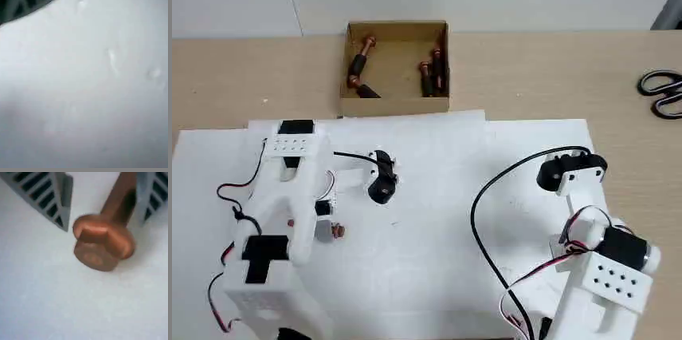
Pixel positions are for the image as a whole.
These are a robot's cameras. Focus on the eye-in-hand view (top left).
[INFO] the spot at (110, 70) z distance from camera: 0.190 m
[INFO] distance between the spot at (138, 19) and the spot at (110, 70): 0.050 m
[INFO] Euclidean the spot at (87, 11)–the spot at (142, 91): 0.088 m
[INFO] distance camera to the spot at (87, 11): 0.178 m
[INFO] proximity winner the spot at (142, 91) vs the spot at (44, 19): the spot at (44, 19)
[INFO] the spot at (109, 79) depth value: 0.191 m
